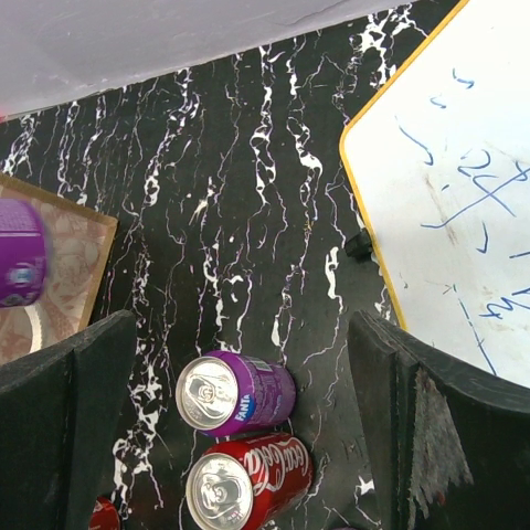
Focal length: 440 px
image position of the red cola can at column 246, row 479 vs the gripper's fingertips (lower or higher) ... Lower.
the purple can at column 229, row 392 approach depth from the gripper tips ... 52 mm.
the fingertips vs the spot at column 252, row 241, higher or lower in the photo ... Lower.
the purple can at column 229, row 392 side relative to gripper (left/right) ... Left.
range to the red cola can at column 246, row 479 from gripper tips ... 196 mm.
